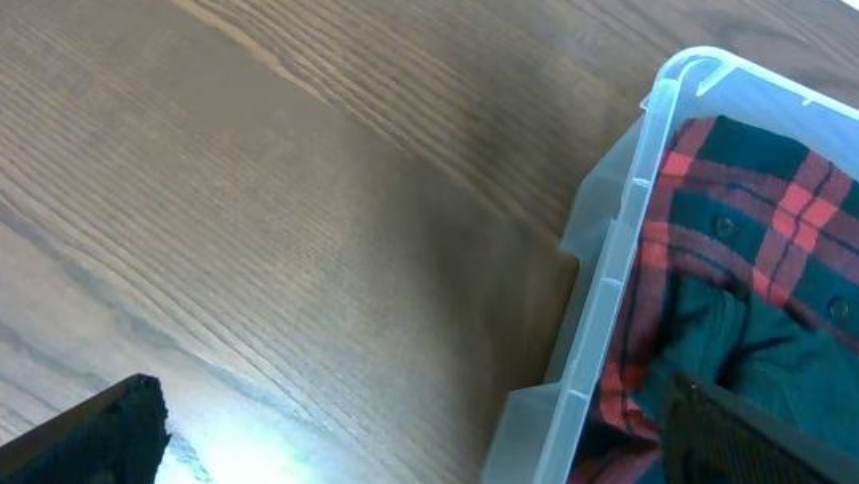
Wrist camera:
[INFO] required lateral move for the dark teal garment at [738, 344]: Right
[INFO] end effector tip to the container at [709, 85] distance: 26.1 cm
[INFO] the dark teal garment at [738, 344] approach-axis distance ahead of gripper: 10.5 cm
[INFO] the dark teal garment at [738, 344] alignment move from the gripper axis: 14.7 cm right and 7.5 cm down
